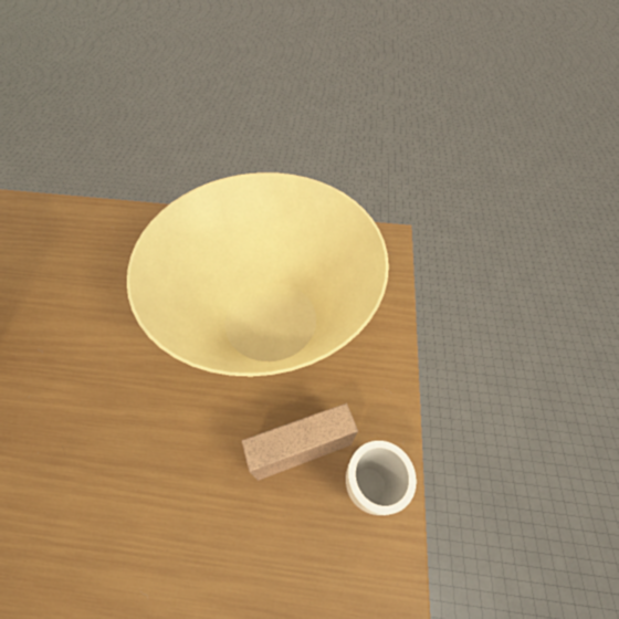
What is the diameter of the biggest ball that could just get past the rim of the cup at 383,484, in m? Around 0.037 m
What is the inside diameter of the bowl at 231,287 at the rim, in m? Around 0.206 m
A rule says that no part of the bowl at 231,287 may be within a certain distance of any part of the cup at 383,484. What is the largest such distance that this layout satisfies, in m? Around 0.070 m
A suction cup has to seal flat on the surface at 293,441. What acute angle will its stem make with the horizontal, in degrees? Around 90 degrees
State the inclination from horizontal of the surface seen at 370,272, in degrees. Around 63 degrees
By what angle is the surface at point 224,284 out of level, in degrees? Around 62 degrees
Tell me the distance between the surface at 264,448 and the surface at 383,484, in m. Around 0.107 m
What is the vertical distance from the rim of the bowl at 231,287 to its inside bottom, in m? Around 0.105 m
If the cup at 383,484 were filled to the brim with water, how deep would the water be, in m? Around 0.058 m
